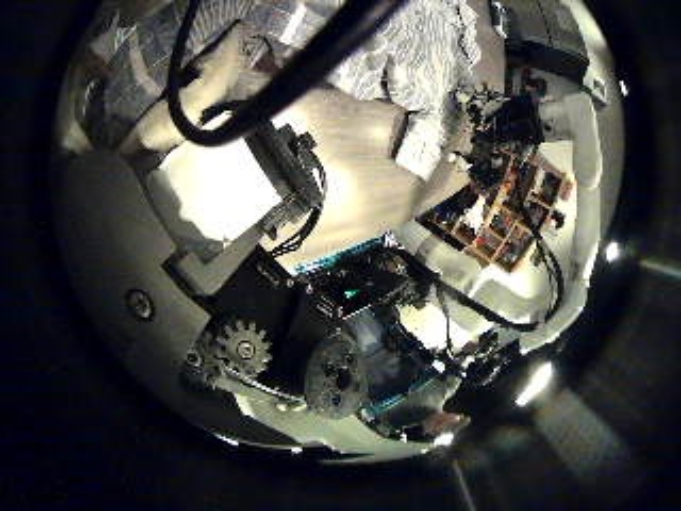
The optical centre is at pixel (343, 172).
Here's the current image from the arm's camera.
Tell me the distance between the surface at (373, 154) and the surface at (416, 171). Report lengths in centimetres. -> 12.0 centimetres
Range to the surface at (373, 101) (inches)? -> 8.6 inches
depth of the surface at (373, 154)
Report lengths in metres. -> 0.255 metres
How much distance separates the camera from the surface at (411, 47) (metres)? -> 0.197 metres
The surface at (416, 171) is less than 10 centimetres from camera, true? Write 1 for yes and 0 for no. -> 0
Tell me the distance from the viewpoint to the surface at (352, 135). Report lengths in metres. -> 0.223 metres
